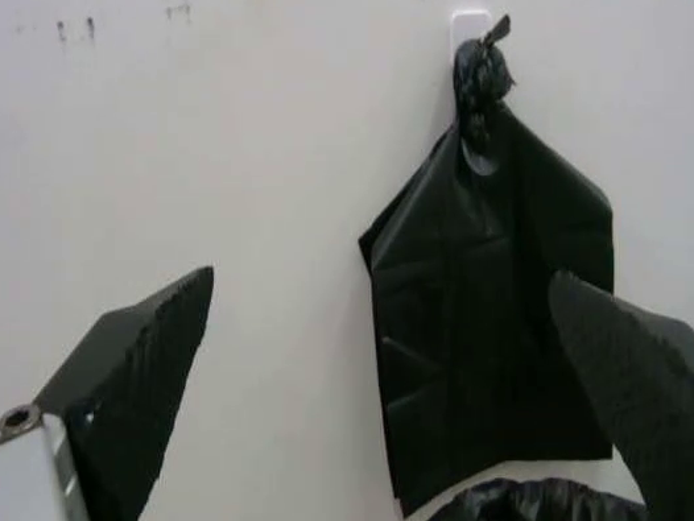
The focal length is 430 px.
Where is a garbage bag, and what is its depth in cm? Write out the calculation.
Pixel: (480, 392)
Edge pixels: (370, 283), (612, 252)
Apparent size = √((612 - 370)² + (283 - 252)²) = 244 px
Actual size ≈ 30.2 cm
Depth = focal length × actual size / apparent size = 430 × 30.2 / 244 = 53.2 cm
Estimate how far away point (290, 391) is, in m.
0.550
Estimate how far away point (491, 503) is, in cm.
43.8
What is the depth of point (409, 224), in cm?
50.1
